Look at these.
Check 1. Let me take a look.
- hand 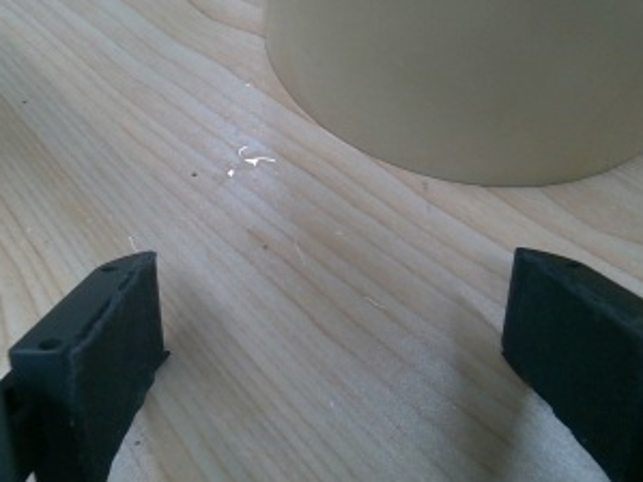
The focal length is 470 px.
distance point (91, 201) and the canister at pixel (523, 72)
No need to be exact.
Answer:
11 centimetres
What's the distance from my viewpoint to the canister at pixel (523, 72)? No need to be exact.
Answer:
10 centimetres
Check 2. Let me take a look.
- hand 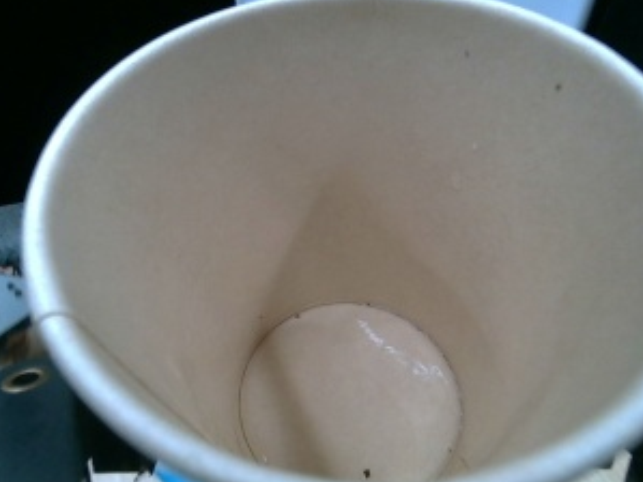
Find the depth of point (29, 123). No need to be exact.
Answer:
121 centimetres
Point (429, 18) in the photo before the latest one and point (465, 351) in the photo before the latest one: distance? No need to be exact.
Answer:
7 centimetres
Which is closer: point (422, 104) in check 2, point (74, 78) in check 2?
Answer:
Point (422, 104) in check 2
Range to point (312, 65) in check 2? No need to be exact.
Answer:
11 centimetres
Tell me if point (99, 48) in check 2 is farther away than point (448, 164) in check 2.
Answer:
Yes
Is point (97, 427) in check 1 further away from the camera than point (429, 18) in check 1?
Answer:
No
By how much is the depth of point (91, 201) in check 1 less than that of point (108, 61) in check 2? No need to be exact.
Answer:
105 centimetres
